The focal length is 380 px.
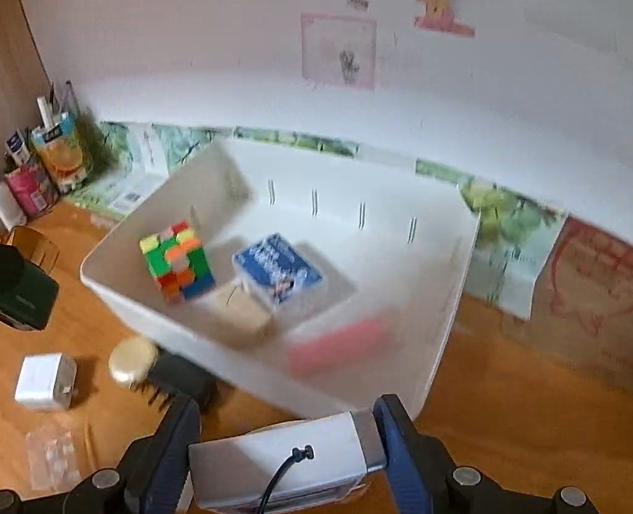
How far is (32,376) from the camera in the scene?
0.289 meters

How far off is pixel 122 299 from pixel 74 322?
0.160m

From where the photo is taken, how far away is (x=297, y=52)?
0.335 metres

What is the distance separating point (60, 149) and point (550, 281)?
72.4cm

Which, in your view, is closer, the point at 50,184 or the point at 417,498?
the point at 417,498

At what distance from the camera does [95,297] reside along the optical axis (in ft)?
1.304

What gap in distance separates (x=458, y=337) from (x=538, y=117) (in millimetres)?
215

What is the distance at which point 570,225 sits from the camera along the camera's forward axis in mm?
309

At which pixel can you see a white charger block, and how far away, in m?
(45,381), 0.285 m

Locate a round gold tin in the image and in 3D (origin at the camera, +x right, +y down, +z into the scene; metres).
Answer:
(131, 359), at (-0.173, 0.094, 0.318)

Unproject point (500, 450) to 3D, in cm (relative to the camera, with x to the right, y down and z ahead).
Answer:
(15.6, 15.4, 25.8)

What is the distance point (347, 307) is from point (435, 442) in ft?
0.919

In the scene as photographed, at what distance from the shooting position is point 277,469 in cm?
9.4

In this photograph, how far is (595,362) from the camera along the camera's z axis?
0.303 meters

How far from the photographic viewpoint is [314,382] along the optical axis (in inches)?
12.23

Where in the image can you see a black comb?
(180, 384)

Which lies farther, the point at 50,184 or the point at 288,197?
the point at 50,184

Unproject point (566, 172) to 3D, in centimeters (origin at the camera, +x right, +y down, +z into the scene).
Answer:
(22.3, -8.3, 28.2)

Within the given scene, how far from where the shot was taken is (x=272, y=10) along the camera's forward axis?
310 mm

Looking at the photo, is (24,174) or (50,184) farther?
(50,184)

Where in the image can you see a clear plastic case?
(54, 455)
